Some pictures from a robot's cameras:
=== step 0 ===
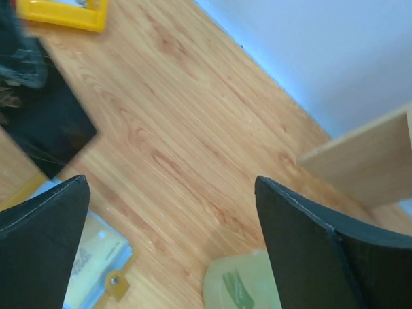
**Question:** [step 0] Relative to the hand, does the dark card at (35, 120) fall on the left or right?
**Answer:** left

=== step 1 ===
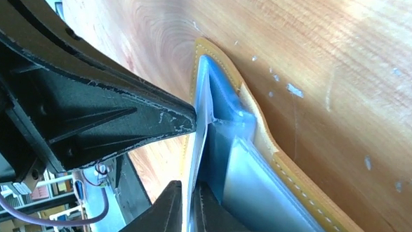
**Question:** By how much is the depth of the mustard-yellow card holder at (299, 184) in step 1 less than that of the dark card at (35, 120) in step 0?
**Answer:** 7.7 cm

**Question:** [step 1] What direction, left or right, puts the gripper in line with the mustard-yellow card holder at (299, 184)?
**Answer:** right

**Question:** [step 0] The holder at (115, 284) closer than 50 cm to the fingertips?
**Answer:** yes

